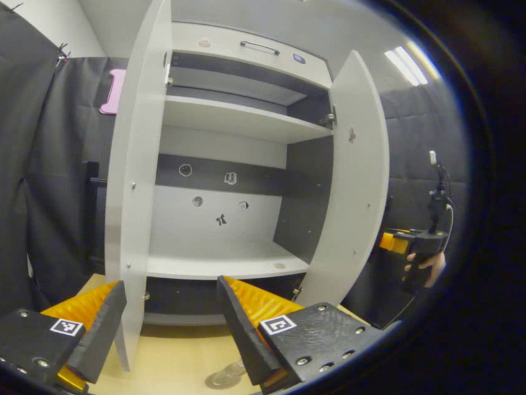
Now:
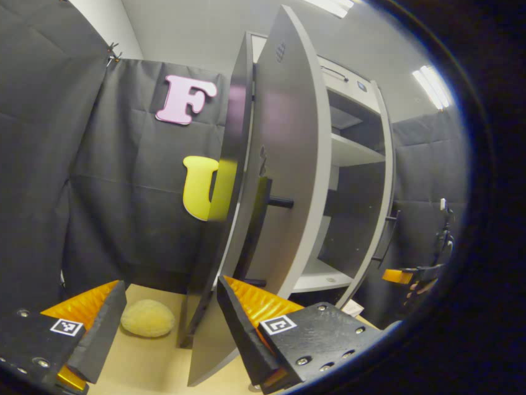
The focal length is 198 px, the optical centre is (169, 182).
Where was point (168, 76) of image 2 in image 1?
[112, 70]
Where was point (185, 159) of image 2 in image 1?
hidden
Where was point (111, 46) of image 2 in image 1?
[60, 47]
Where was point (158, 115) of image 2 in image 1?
[102, 108]
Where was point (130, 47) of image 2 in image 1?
[87, 44]
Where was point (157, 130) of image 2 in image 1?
[101, 123]
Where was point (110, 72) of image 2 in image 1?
[58, 73]
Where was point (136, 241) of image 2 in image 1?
[90, 231]
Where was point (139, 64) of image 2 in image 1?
[86, 61]
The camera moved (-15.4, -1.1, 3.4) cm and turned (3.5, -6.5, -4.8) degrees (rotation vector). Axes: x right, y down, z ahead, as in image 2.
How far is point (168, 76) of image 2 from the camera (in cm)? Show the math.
Match in image 1: (112, 70)
Lens distortion: too large to triangulate
Depth ≈ 97.1 cm
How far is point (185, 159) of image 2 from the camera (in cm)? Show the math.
Match in image 1: hidden, so can't triangulate
Depth ≈ 90.1 cm
